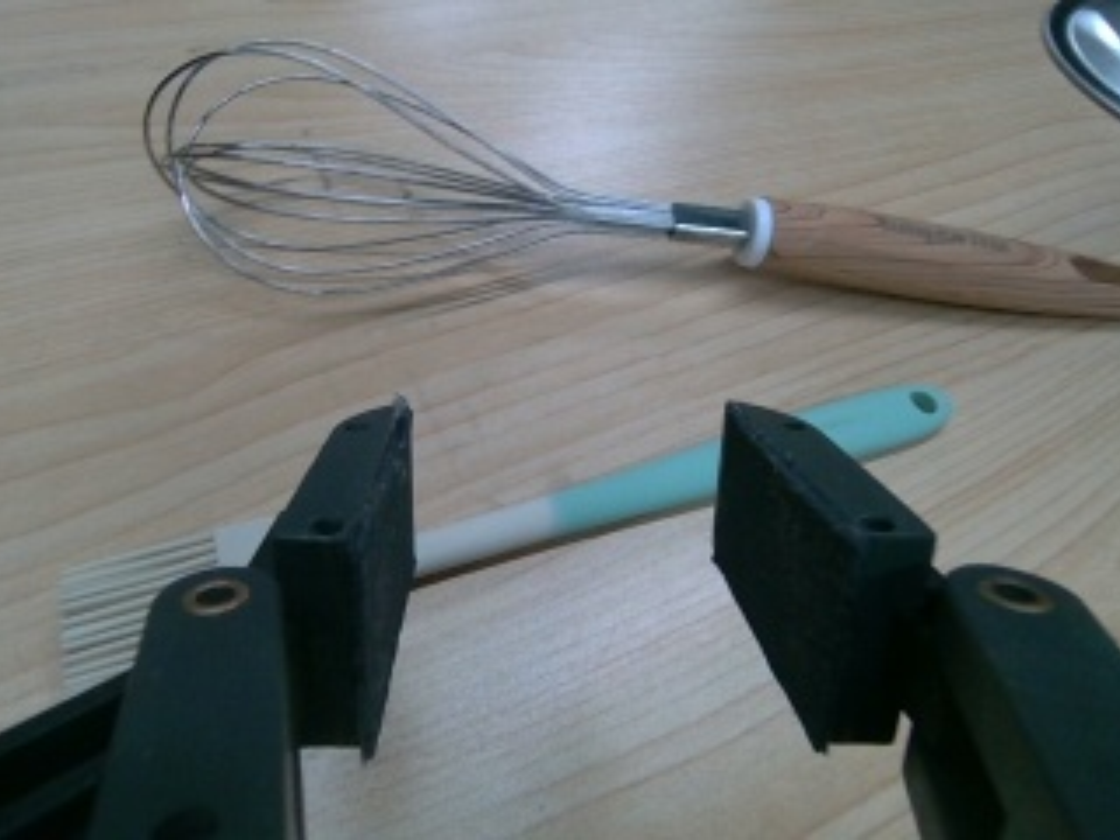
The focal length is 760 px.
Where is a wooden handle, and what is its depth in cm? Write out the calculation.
Position in the image: (841, 246)
Edge pixels: (952, 301), (964, 232)
Size in the image = sqrt((964 - 952)^2 + (301 - 232)^2) = 70 px
Real size: about 1.9 cm
Distance = focal length * real size / size in the image = 760 * 1.9 / 70 = 20.6 cm
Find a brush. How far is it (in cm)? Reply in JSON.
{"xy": [873, 421], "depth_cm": 18.5}
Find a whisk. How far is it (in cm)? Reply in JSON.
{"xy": [334, 218], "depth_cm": 21.6}
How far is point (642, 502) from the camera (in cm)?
17.0
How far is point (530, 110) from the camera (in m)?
0.26
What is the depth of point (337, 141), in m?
0.24
